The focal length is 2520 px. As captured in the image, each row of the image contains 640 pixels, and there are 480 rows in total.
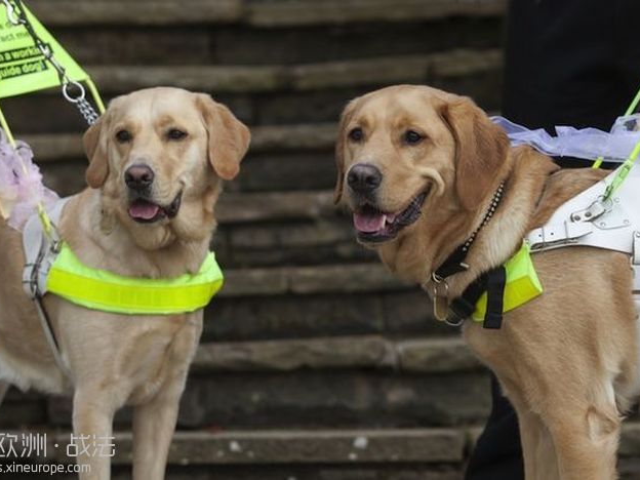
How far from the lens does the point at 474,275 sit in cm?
745

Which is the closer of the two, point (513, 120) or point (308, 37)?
point (513, 120)

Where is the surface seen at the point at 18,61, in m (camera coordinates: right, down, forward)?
(-1.12, -0.67, 9.36)

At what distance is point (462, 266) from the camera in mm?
7469

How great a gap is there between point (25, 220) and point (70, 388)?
634 millimetres

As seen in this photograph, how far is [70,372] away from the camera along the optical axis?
878 centimetres

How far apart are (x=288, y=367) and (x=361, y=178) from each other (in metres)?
4.10

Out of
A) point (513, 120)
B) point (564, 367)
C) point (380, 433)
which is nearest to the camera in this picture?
point (564, 367)

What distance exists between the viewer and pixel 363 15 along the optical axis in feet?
43.5

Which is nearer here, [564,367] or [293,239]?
[564,367]

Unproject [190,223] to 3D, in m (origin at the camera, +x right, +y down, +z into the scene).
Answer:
(-0.44, -0.06, 8.45)

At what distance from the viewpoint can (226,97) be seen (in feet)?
42.5

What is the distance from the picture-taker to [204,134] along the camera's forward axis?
8.47 meters

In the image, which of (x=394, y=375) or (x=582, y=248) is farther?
(x=394, y=375)

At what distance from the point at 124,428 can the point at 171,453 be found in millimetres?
568

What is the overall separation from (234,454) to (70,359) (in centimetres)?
242

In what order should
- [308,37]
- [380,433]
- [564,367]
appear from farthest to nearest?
[308,37], [380,433], [564,367]

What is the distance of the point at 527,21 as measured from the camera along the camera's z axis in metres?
8.95

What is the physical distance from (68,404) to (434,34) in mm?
3359

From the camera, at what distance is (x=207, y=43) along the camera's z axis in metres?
13.4

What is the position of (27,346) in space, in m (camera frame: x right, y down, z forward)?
(-1.06, 0.38, 9.11)

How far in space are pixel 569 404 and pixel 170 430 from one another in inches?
85.6

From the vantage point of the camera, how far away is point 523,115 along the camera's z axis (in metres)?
9.17
